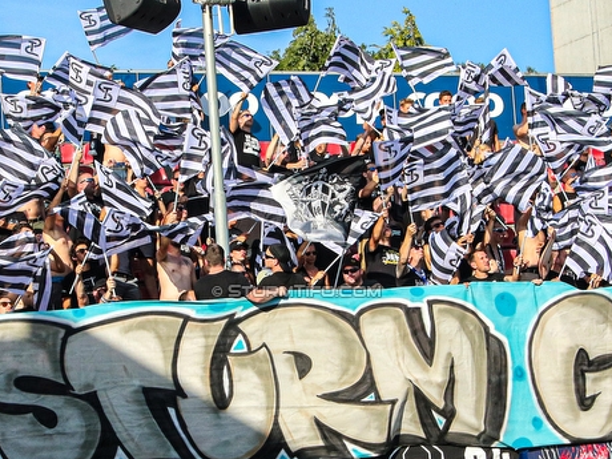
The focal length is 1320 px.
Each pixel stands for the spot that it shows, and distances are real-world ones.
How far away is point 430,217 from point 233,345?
3.94 m

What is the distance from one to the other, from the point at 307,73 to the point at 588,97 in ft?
11.6

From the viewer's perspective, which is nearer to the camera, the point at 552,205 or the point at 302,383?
the point at 302,383

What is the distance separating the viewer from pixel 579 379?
12.2m

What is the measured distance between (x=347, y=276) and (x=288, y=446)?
2.33m

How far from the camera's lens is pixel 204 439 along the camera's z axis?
11.0 m

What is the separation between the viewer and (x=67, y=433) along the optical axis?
10772 mm

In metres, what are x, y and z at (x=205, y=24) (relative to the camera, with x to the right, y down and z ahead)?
(-0.93, -1.89, 12.29)

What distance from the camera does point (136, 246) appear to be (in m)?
12.7

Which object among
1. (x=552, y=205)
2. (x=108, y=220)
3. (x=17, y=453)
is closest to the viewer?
(x=17, y=453)

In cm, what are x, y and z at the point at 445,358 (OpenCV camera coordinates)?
(125, 116, 1181)

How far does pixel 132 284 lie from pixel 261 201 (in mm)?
1936

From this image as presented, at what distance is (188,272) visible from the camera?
12964 mm

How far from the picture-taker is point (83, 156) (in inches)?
549

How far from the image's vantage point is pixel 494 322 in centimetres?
1199

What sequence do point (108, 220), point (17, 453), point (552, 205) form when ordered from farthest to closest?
point (552, 205), point (108, 220), point (17, 453)

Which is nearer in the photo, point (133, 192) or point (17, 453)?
point (17, 453)

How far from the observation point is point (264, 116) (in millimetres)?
16190

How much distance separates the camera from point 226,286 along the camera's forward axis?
38.4 ft

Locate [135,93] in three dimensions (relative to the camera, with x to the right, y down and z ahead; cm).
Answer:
(-182, -145, 1413)

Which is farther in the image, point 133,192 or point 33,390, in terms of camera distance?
point 133,192

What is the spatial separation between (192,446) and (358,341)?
69.2 inches

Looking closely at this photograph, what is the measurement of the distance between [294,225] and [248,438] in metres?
3.00
